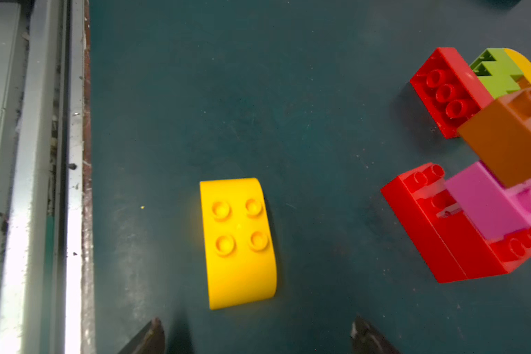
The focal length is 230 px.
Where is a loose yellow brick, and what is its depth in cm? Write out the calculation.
Position in the image: (238, 240)
Opposite edges: (205, 245), (272, 240)
Size in the image = √((272 - 205)² + (245 - 240)²) = 67 px
Physical size ≈ 3.1 cm
Distance from the camera = focal length × physical size / size in the image = 230 × 3.1 / 67 = 10.6 cm
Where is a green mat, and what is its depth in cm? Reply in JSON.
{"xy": [309, 104], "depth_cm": 18.3}
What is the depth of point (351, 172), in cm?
16.3
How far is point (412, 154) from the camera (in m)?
0.182
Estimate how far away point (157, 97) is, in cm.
15.8
